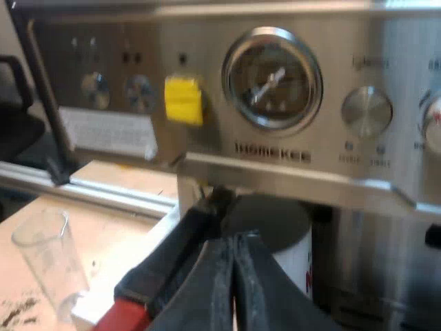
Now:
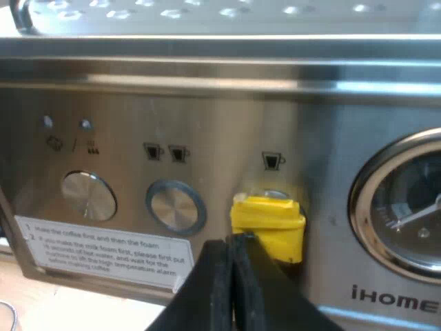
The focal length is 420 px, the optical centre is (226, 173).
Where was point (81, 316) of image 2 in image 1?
[139, 236]
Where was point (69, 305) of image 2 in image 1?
[132, 228]
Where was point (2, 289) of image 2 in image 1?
[84, 214]
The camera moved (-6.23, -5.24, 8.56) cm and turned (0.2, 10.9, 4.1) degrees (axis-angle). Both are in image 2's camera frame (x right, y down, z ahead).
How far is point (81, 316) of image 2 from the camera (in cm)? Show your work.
Same point in image 1: (139, 236)
Lens distortion: small
Corrected for the turn = (139, 236) rotated by (-0.2, -10.9, -4.1) degrees = (56, 251)
Parallax in y = 251 − 316 = -65 px
Pixels from centre = 251 − 173 = 78 px
Depth = (focal length × move down − pixels from centre × move ahead) / parallax = (420 × (-5.24) − 78 × 8.56) / (-65) = (-2200.8 − 667.68) / (-65) = -2868.48 / (-65) = 44.1 cm
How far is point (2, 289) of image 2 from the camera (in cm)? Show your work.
Same point in image 1: (84, 214)
Lens distortion: small
Corrected for the turn = (84, 214) rotated by (-0.2, -10.9, -4.1) degrees = (-9, 233)
Parallax in y = 233 − 289 = -56 px
Pixels from centre = 233 − 173 = 60 px
Depth = (focal length × move down − pixels from centre × move ahead) / parallax = (420 × (-5.24) − 60 × 8.56) / (-56) = (-2200.8 − 513.6) / (-56) = -2714.4 / (-56) = 48.5 cm
